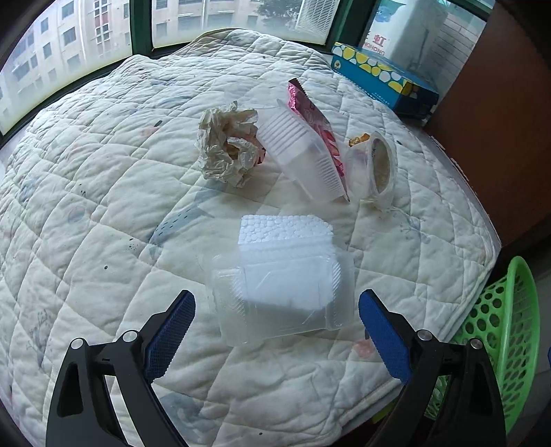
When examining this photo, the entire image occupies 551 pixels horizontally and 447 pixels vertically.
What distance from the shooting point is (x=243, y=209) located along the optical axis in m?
0.168

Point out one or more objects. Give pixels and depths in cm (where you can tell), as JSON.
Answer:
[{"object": "blue tissue box", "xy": [383, 80], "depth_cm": 30.2}, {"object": "clear ribbed cup", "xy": [304, 153]}, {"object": "clear plastic box", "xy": [283, 292]}, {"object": "basket", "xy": [511, 326]}, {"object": "brown wood panel", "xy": [500, 136]}, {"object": "pink wrapper", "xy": [317, 125], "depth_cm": 20.4}]

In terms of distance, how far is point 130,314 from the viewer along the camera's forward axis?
4.40 inches

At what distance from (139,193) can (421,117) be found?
1.792 feet

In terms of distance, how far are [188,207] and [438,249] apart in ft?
0.812

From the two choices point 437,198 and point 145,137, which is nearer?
point 145,137

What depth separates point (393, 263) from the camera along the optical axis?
16.3 centimetres

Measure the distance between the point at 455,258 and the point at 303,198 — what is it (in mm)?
193

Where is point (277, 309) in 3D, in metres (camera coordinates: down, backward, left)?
(0.046, -0.110, -0.001)

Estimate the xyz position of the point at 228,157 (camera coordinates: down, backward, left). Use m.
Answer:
(-0.049, -0.151, 0.034)

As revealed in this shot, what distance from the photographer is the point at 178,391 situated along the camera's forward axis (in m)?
0.092

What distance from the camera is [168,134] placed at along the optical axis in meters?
0.202

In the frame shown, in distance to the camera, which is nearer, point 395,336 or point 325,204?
point 395,336

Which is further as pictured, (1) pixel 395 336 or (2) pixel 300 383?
(2) pixel 300 383

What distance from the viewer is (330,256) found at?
12.6 cm

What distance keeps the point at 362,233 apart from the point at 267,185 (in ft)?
0.302

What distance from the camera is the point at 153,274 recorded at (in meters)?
0.130

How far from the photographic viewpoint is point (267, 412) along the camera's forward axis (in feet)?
0.304
